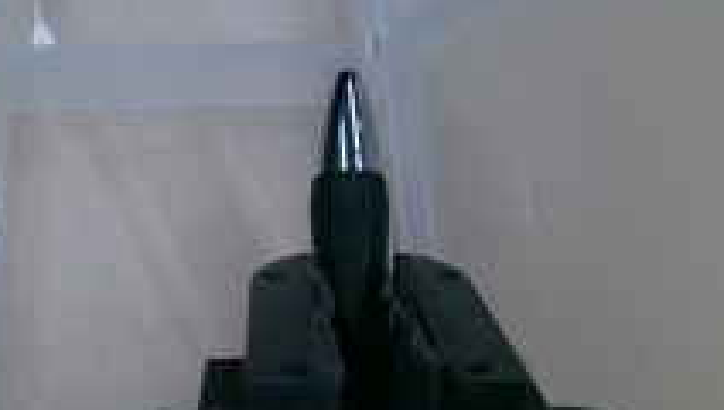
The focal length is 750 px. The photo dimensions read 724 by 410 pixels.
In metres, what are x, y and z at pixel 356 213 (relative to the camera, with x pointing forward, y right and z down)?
(0.099, -0.001, 0.001)

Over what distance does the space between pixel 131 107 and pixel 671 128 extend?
110 mm

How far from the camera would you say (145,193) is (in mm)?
139

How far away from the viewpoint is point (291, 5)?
0.160 meters

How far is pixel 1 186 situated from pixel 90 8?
0.043m

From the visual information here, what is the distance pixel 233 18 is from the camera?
15.7 cm

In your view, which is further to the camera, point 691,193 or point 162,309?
point 691,193

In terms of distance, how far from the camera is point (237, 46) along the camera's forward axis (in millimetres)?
154

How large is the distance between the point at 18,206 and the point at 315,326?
7.7cm

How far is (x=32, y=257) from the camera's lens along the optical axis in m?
0.131

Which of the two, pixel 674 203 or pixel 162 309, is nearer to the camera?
pixel 162 309

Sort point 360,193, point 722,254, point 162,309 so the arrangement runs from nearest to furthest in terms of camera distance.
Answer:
point 360,193
point 162,309
point 722,254

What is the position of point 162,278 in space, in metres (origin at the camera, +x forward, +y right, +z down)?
(0.133, -0.037, 0.014)

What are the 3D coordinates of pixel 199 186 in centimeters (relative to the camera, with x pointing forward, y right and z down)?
(14.1, -3.1, -0.3)

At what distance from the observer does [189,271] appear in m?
0.134

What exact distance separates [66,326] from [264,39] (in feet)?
0.231

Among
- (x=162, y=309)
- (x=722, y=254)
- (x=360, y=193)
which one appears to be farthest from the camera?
(x=722, y=254)

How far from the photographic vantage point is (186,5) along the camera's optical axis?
0.513 feet

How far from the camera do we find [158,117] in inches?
5.72

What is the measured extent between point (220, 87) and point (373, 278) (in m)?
0.068

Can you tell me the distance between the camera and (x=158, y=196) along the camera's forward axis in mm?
139

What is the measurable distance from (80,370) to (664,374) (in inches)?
4.17

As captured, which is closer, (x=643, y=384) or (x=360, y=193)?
(x=360, y=193)
